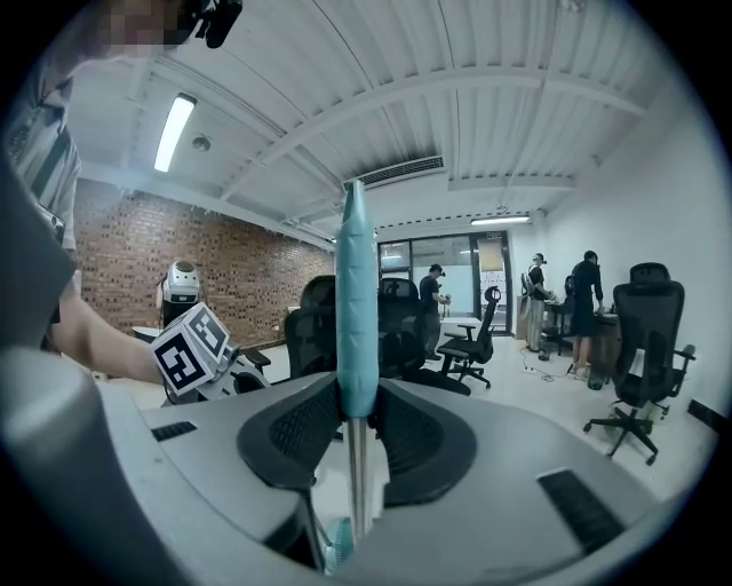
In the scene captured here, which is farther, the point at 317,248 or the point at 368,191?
the point at 317,248

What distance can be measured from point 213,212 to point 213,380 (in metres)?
3.338

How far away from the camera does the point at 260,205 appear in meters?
2.880

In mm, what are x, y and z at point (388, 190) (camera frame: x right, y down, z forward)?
(401, -1473, 2320)

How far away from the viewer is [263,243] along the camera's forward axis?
315.0 centimetres

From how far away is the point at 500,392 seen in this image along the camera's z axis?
140.1cm

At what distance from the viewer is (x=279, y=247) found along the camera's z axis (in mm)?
3510

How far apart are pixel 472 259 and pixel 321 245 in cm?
401.6

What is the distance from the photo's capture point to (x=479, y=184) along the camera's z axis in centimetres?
217.8

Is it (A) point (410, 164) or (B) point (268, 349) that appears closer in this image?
(A) point (410, 164)

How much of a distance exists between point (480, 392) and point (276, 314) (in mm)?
3714

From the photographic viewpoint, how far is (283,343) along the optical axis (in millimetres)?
3550

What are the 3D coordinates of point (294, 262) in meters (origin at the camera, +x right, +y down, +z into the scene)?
(-1.570, -0.663, 3.908)

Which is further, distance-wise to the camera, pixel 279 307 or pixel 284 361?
pixel 279 307

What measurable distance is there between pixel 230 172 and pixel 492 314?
390.1cm

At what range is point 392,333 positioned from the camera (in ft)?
3.964

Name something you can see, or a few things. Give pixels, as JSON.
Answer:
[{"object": "teal grip", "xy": [356, 308]}]

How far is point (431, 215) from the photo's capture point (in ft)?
12.323
